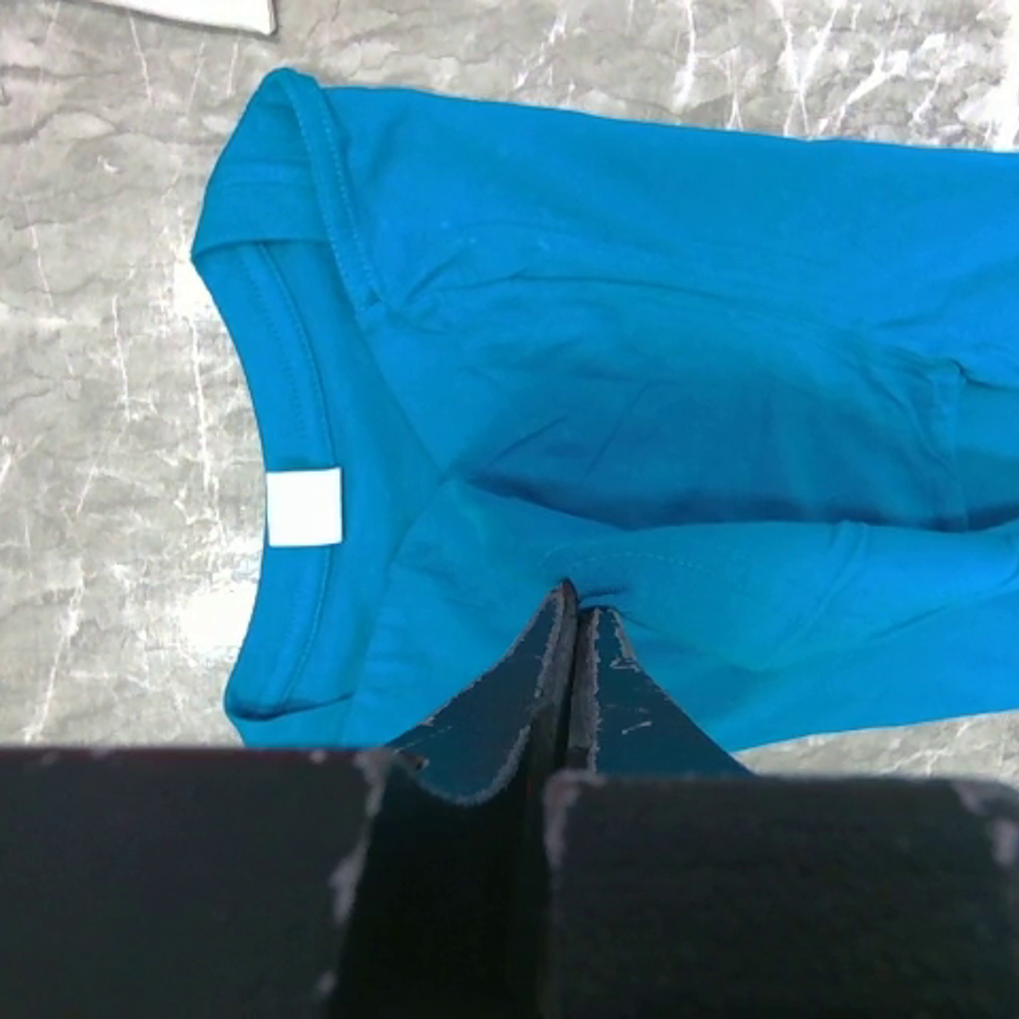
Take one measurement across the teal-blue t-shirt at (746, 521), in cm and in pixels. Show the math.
Physical size: about 22.2 cm
Edges: (744, 746), (750, 137)
Size in pixels = sqrt((750 - 744)^2 + (746 - 137)^2) = 609 px
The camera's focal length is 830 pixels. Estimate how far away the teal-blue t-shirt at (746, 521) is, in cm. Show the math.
Distance = focal length * physical size / size in pixels = 830 * 22.2 / 609 = 30.3 cm
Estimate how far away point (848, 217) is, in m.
0.29
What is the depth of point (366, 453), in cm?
28.0
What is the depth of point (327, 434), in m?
0.28
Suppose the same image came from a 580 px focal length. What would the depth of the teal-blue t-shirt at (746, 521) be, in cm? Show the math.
Distance = focal length * physical size / size in pixels = 580 * 22.2 / 609 = 21.1 cm
